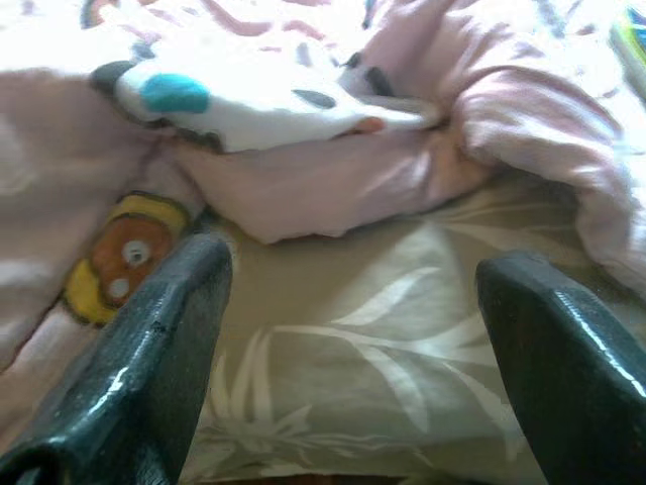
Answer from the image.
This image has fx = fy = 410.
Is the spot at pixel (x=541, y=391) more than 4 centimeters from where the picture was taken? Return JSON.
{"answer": true}
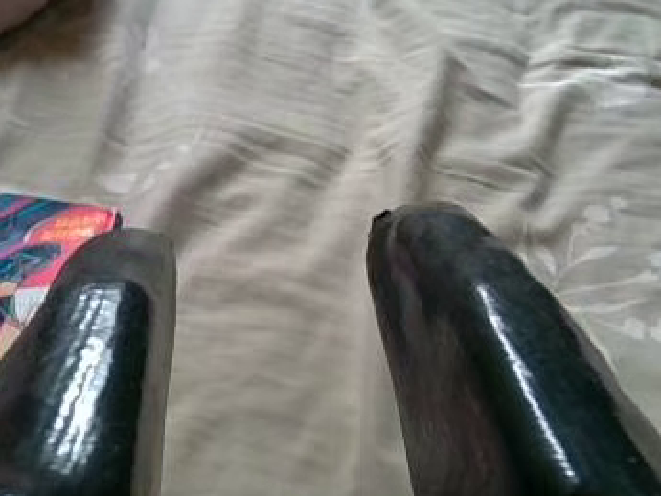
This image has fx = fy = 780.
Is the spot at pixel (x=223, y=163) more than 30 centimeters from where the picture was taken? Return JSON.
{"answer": true}
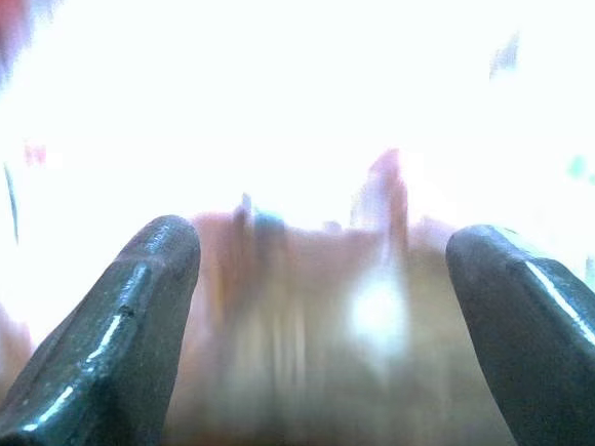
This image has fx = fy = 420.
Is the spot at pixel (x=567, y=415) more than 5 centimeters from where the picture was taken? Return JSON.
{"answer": true}
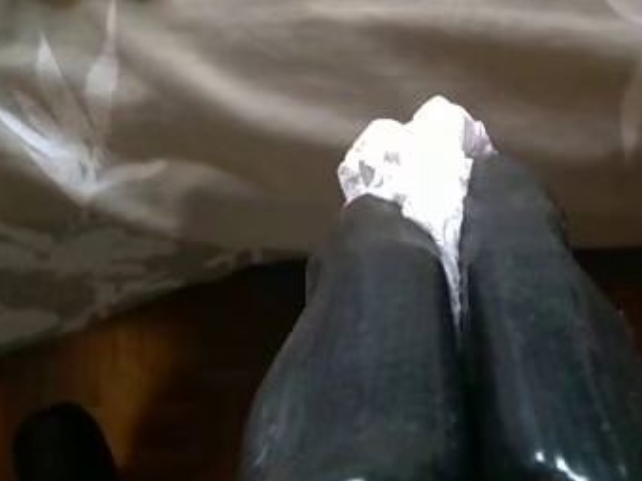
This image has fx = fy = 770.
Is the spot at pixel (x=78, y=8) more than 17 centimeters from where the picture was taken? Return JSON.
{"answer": true}
